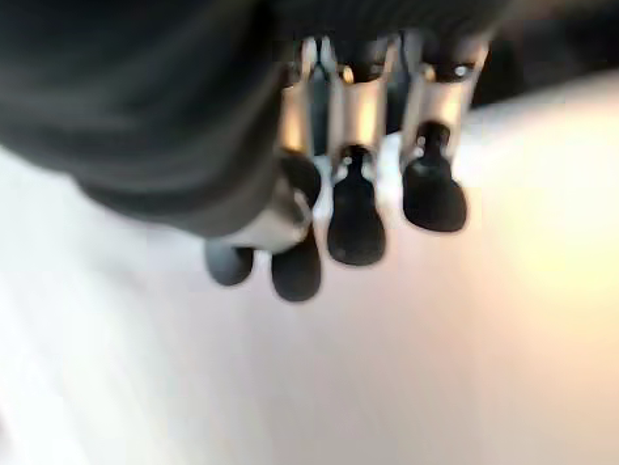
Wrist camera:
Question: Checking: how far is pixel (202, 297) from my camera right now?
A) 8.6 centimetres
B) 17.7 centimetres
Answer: B

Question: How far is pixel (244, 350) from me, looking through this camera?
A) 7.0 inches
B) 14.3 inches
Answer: A

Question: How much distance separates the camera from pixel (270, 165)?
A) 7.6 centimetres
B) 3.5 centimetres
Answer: A

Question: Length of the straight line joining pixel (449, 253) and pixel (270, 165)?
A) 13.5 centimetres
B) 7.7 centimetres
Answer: A

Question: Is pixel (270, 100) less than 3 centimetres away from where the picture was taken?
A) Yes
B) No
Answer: B

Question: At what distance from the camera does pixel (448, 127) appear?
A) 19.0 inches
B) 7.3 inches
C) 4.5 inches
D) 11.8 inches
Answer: C

